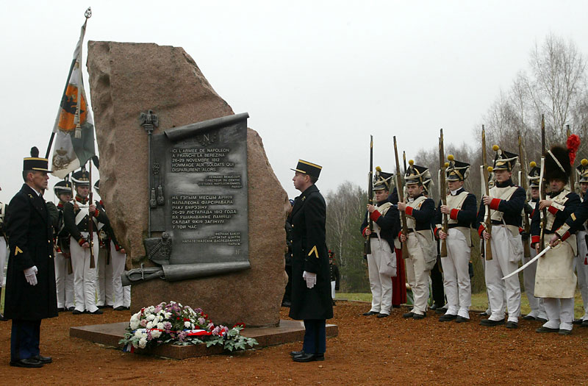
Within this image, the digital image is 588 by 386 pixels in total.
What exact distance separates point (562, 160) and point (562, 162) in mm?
20

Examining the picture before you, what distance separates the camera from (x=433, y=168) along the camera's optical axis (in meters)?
43.7

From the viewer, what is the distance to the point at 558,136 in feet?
86.7

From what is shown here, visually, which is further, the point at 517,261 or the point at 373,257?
the point at 373,257

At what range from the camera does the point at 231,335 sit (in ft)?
21.2

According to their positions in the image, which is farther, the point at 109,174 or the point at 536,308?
the point at 536,308

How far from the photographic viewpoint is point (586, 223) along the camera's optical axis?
8016 mm

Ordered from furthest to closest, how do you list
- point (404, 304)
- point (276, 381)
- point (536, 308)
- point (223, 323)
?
point (404, 304)
point (536, 308)
point (223, 323)
point (276, 381)

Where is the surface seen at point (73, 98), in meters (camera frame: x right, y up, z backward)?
(-3.45, 1.47, -9.31)

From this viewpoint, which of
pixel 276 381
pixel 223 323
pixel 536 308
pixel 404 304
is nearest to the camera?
pixel 276 381

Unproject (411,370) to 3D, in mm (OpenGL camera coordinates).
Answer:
(1104, -1657, -5566)

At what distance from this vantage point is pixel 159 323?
6270 millimetres

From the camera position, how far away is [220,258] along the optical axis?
23.8 ft

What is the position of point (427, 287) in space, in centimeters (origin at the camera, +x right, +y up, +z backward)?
(206, -145, -918)

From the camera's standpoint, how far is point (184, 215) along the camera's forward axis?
7219 millimetres

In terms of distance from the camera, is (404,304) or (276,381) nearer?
(276,381)

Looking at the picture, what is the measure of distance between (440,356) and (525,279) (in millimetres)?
3260

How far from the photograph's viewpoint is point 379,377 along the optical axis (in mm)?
5277

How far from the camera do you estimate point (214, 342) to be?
632 centimetres

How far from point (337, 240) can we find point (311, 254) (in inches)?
1270

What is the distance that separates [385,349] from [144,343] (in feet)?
8.68

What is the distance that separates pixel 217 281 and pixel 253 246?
62cm

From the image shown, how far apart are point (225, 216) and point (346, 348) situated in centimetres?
214
